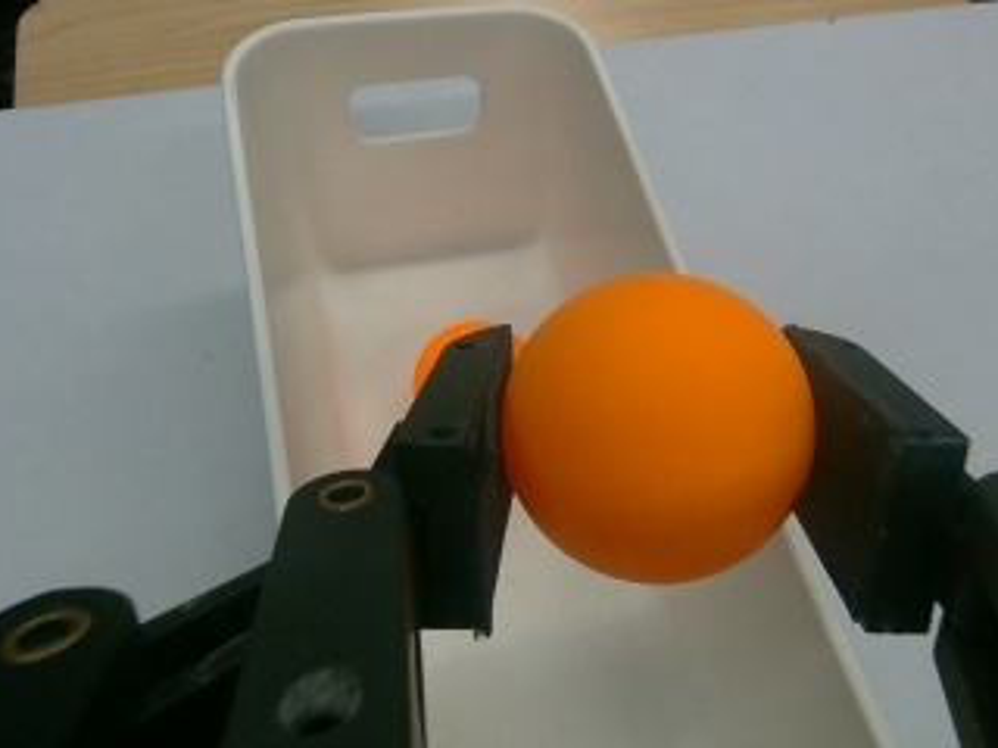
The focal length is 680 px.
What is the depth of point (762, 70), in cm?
34.3
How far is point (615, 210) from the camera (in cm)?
19.2
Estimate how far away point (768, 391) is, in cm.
8.4
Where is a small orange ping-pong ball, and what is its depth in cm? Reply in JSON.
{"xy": [656, 397], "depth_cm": 8.1}
